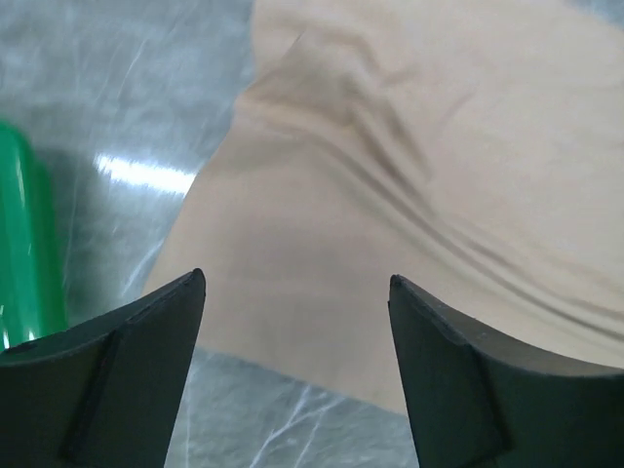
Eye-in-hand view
The camera's distance to the spot at (584, 17) is greater than its distance to the spot at (198, 232) by 63 millimeters.
In camera coordinates, the spot at (518, 98) has a depth of 305 millimeters.
The distance between the lens and the spot at (36, 240) is 179 millimeters.
